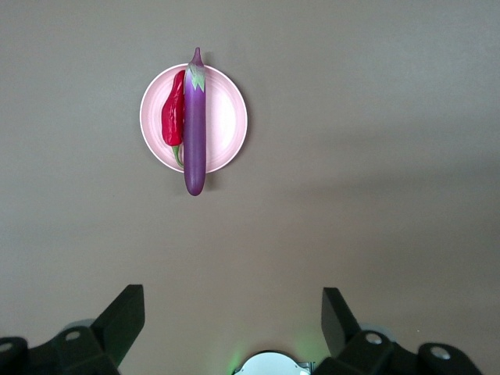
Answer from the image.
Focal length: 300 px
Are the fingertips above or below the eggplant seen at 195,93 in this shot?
below

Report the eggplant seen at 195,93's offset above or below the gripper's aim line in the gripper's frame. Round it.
0.20 m up

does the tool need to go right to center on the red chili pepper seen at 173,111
no

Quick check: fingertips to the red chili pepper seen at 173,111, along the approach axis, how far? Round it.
~0.38 m

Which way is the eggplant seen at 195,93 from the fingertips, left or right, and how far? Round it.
0.09 m to the left

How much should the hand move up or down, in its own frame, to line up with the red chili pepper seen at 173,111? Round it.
0.17 m up

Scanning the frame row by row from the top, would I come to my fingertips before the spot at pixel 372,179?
no

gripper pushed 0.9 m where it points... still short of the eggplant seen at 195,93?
no

